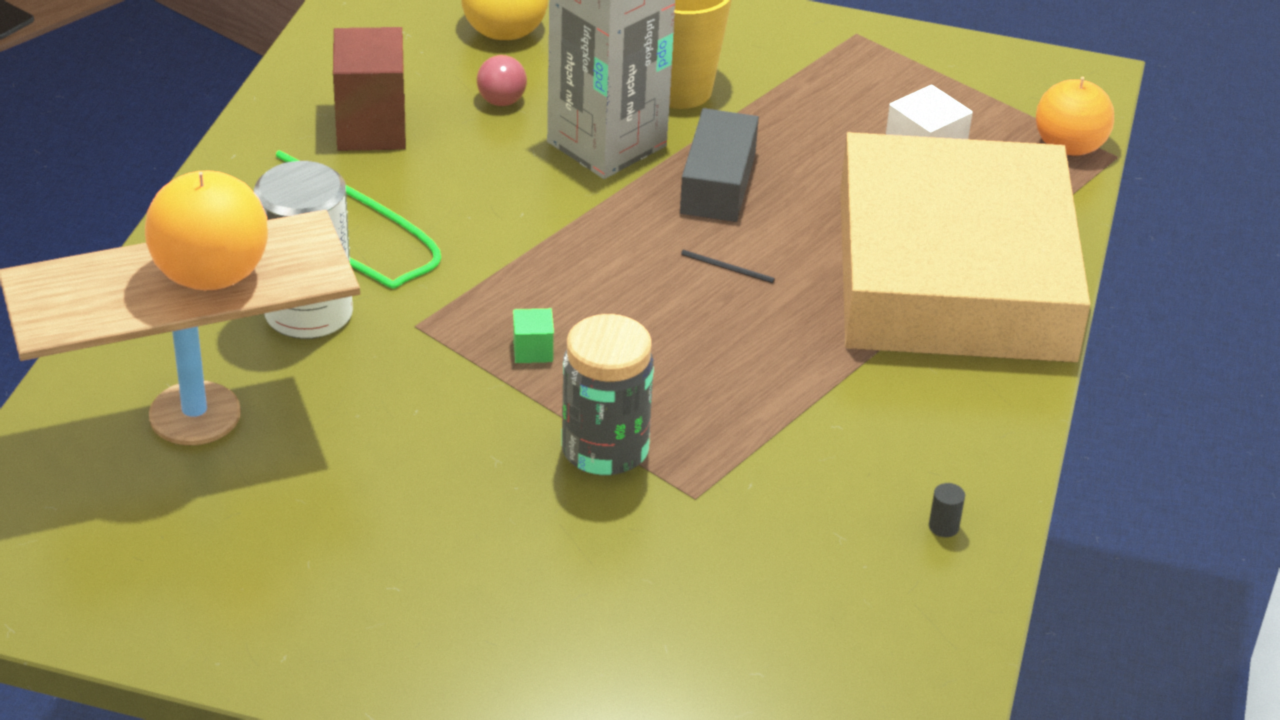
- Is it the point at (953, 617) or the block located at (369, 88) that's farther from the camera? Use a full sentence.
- Depth comparison of the point at (953, 617) and the block located at (369, 88): the farther is the block located at (369, 88).
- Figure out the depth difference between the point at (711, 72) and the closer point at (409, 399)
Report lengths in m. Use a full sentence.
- The additional distance from the camera to the point at (711, 72), beyond the point at (409, 399), is 0.28 m.
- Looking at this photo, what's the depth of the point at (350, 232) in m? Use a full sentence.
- From where the picture was taken, the point at (350, 232) is about 1.82 m away.
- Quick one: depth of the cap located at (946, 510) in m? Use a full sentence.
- The cap located at (946, 510) is at a depth of 1.57 m.
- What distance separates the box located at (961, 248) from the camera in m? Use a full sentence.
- The distance between the camera and the box located at (961, 248) comes out to 1.74 m.
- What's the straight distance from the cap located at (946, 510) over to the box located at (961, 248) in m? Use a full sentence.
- Going straight from the cap located at (946, 510) to the box located at (961, 248) covers 0.25 m.
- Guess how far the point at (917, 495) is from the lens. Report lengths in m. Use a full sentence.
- The estimated depth of the point at (917, 495) from the camera is 1.62 m.
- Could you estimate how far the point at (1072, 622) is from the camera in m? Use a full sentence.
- The camera is separated from the point at (1072, 622) by 2.52 m.
